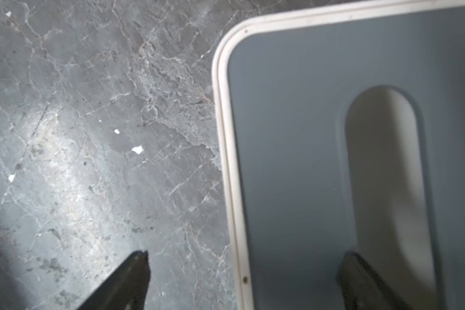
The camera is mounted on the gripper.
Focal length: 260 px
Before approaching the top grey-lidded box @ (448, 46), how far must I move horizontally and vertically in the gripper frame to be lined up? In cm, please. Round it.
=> 7 right, then 7 up
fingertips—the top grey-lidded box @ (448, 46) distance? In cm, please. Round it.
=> 10
